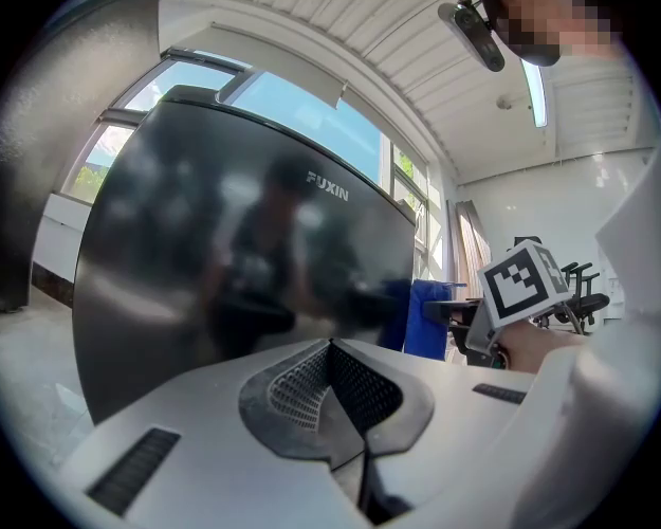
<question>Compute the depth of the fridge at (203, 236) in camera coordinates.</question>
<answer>10.1 centimetres</answer>
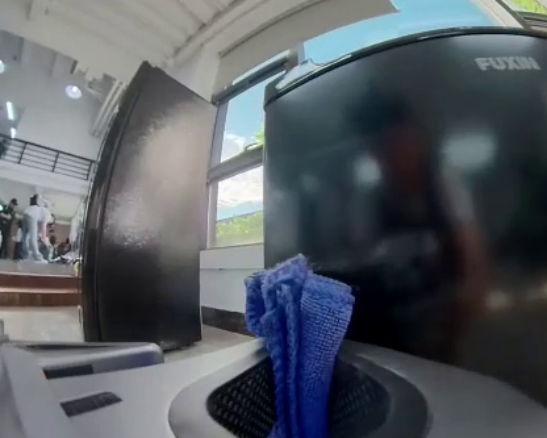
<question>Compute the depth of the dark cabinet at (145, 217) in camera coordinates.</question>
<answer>62.9 centimetres</answer>
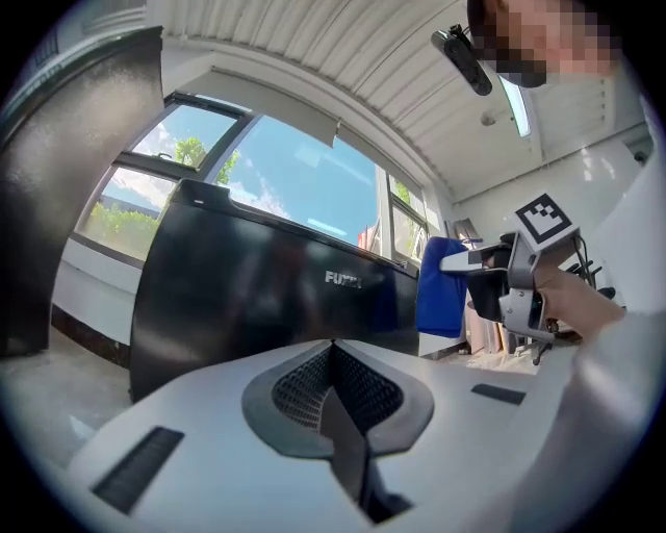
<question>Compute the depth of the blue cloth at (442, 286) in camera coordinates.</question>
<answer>20.4 centimetres</answer>
